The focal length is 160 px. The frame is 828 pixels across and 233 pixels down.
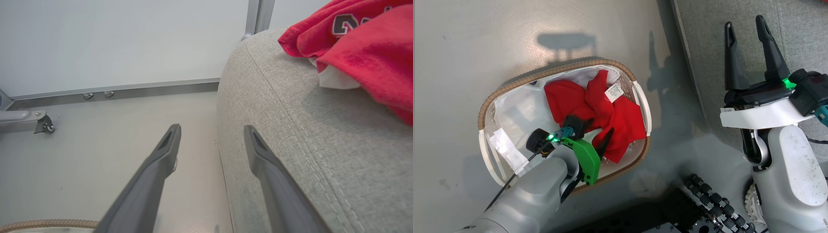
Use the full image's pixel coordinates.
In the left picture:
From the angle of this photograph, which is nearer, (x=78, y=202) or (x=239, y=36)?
(x=78, y=202)

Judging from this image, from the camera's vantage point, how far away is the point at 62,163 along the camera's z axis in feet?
1.698

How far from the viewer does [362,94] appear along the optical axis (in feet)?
0.406

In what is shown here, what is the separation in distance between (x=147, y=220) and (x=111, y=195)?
479mm

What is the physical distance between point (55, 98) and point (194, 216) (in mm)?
884

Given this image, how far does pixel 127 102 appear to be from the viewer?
0.722 metres

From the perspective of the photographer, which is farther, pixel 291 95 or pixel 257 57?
pixel 257 57

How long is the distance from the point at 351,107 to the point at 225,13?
1.667 feet

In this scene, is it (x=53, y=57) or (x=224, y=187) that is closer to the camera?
(x=224, y=187)

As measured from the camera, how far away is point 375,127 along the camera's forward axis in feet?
0.350

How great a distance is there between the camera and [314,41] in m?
0.151

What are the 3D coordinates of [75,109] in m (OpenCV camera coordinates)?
(-0.597, -0.086, 0.703)

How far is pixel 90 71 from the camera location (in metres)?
0.597

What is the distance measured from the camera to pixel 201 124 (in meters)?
0.613

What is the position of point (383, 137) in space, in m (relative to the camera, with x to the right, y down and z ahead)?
(0.120, 0.006, 0.102)

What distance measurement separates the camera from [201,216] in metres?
0.403

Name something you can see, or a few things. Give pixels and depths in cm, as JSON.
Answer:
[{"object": "red garment", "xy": [364, 42], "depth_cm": 9.0}]
